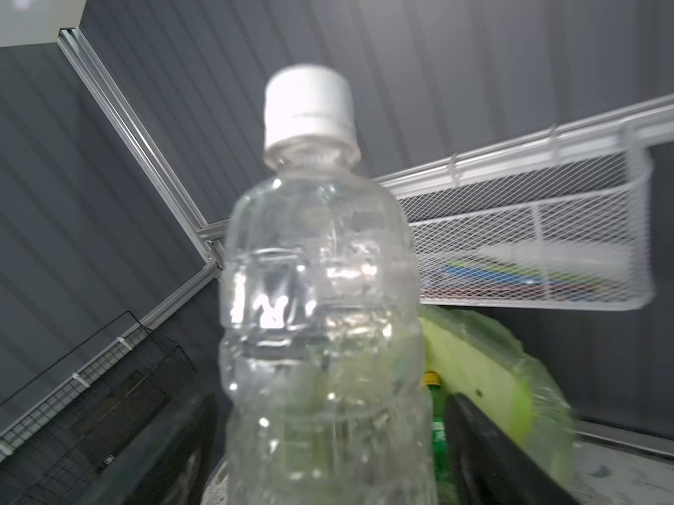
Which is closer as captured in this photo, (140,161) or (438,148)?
(438,148)

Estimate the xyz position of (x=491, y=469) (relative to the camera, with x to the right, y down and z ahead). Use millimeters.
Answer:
(38, 51, 72)

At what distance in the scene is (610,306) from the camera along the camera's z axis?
0.24 metres

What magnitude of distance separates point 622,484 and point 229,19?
2.718ft

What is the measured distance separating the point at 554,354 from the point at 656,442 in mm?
172

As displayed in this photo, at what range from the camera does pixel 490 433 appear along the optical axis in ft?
0.25

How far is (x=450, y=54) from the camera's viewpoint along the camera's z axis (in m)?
0.30

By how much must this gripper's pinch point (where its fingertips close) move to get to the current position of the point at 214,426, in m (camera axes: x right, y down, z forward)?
(-0.041, 0.009, 0.006)

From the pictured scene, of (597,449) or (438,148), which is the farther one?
(597,449)

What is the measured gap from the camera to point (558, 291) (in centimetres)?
26.2

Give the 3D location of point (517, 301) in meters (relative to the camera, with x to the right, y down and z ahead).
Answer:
(0.175, 0.045, 0.280)

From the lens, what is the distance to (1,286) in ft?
1.61

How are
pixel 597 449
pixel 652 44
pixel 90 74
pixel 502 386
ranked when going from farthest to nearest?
1. pixel 90 74
2. pixel 597 449
3. pixel 502 386
4. pixel 652 44

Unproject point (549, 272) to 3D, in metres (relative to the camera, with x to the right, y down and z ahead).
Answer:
(0.199, 0.017, 0.270)

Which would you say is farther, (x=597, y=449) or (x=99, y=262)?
(x=99, y=262)

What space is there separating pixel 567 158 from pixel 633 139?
0.151ft

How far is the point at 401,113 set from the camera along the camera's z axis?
1.178 feet

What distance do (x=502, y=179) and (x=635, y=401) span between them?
39.4 centimetres

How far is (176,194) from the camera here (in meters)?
0.72

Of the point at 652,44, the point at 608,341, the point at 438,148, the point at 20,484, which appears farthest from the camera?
the point at 20,484

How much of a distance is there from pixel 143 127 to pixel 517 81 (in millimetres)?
752

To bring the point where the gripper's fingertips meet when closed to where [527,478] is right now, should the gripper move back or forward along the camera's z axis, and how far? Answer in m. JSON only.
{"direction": "back", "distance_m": 0.033}

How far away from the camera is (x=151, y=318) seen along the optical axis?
66.1 cm

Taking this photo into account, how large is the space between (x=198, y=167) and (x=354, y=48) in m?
0.46

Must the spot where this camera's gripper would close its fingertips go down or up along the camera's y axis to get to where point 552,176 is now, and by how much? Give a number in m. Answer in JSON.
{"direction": "up", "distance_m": 0.123}

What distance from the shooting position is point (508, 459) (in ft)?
0.22

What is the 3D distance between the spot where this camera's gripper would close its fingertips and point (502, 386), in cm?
30.1
